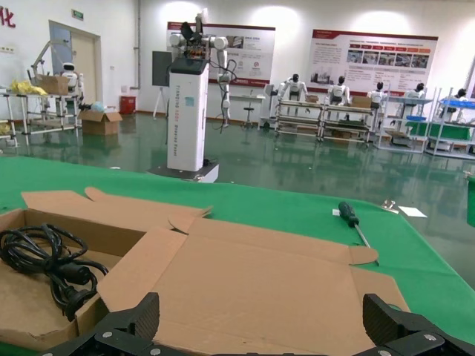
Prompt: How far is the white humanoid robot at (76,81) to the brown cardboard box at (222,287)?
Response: about 573.3 cm

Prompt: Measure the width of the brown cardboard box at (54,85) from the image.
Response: about 26.8 cm

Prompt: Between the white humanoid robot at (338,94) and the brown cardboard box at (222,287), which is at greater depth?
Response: the white humanoid robot

